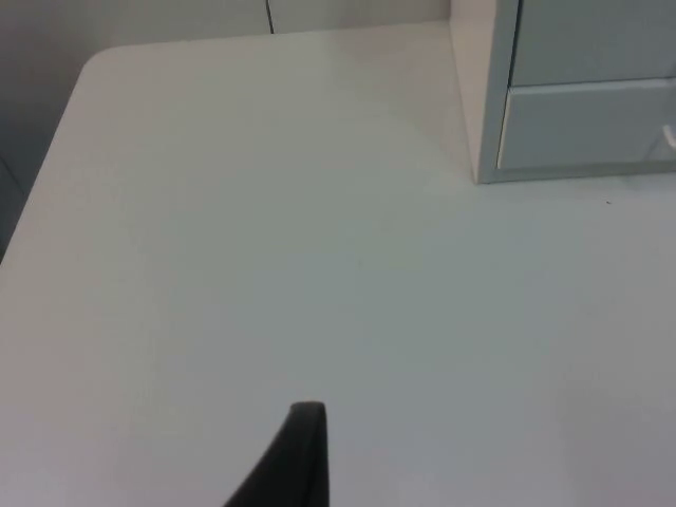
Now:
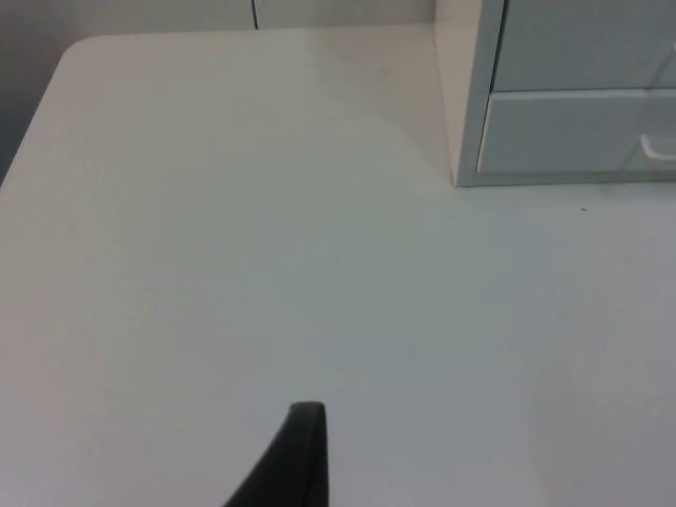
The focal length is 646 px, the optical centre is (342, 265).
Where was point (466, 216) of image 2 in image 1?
[487, 213]
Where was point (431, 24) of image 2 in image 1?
[446, 22]
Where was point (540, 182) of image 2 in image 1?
[562, 176]
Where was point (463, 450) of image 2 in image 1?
[492, 449]
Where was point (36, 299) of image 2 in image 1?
[66, 309]
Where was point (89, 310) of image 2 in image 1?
[117, 318]
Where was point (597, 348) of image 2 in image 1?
[625, 342]
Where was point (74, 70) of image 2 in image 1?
[95, 81]
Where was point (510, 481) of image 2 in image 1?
[541, 479]
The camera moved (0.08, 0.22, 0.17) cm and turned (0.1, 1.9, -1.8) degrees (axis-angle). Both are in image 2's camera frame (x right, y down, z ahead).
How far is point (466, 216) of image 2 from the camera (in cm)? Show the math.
In image 1: (487, 213)
Lens distortion: small
With the camera's turn undone = (487, 213) rotated by (-0.1, -1.9, 1.8) degrees = (466, 219)
Disparity in y = 219 - 216 = 3 px, too small to triangulate
Estimated depth: about 53.2 cm
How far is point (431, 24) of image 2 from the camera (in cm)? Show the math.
In image 1: (446, 22)
Lens distortion: small
With the camera's turn undone = (446, 22) rotated by (-0.1, -1.9, 1.8) degrees = (432, 28)
Disparity in y = 28 - 24 = 4 px, too small to triangulate
Estimated depth: about 71.9 cm
